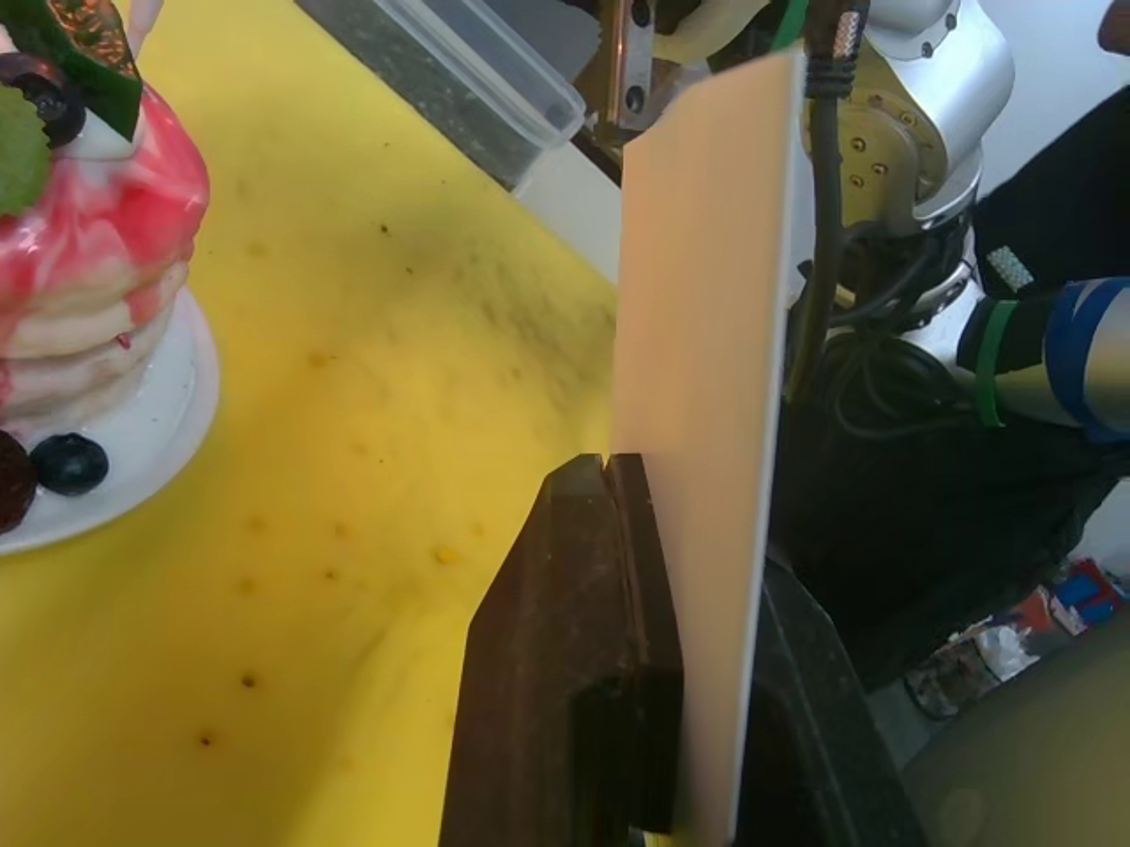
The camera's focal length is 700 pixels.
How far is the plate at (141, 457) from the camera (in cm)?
15.2
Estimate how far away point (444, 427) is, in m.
0.260
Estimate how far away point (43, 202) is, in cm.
11.8
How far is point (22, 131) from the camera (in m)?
0.109
